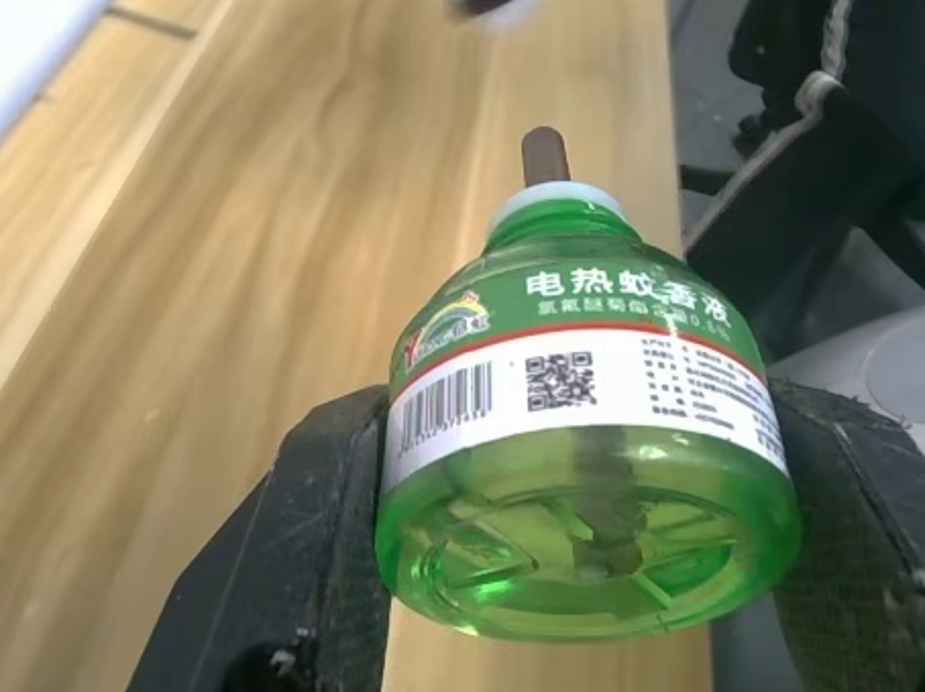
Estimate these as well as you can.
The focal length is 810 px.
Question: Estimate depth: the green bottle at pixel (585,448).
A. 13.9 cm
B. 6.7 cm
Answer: B

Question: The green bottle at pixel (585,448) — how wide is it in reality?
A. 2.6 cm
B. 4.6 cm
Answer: B

